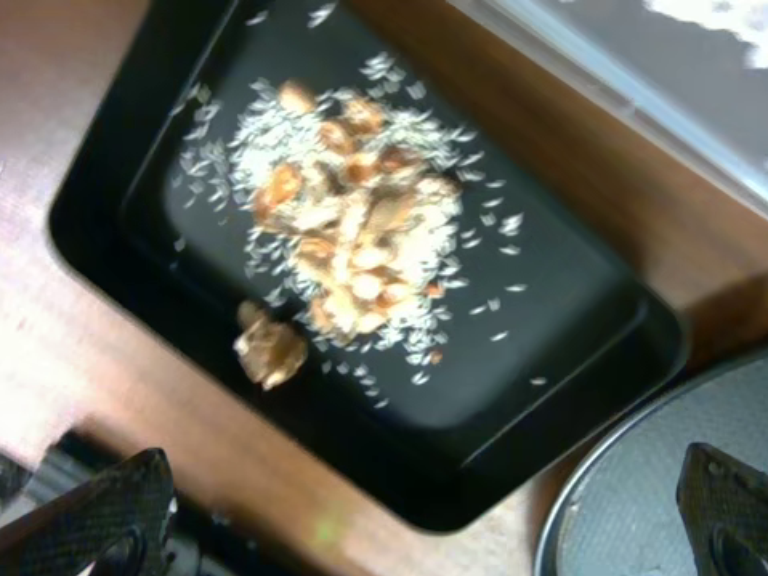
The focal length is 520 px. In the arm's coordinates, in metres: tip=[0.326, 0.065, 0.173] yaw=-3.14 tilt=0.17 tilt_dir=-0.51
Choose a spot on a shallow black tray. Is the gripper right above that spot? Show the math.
Shallow black tray: pixel (109, 191)
Going straight down, the gripper lands at: (483, 229)
Gap right in the image ≈ -0.195 m
Gap up in the image ≈ 0.013 m
Image right, in the arm's axes = (cos(yaw), sin(yaw)) = (cos(-3.14), sin(-3.14)) = (-1.000, -0.002)
Image up, in the arm's axes = (-sin(yaw), cos(yaw)) = (0.002, -1.000)
Move = gap right · image right + gap up · image up = -0.195 · (-1.000, -0.002) + 0.013 · (0.002, -1.000) = (0.195, -0.013) m
Target = tip + move = (0.326, 0.065) + (0.195, -0.013) = (0.521, 0.052) m
Length of the move = √(0.195² + (-0.013)²) = 0.195 m
Lined up (within 0.02 m)? 0.195 ≥ 0.02, so no
